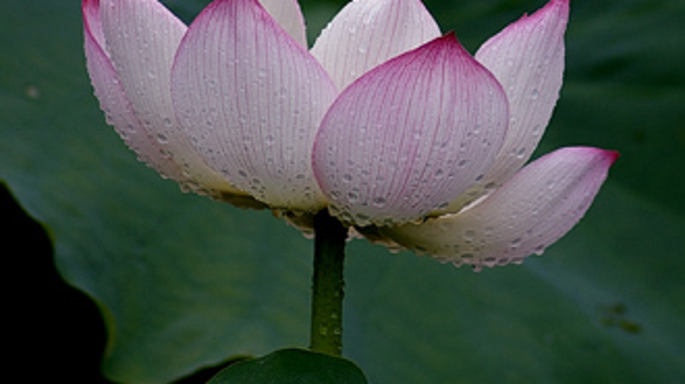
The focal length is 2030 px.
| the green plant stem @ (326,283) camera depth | 68cm |
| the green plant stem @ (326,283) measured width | 1cm |
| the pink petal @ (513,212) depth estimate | 67cm |
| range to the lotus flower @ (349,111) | 63cm |
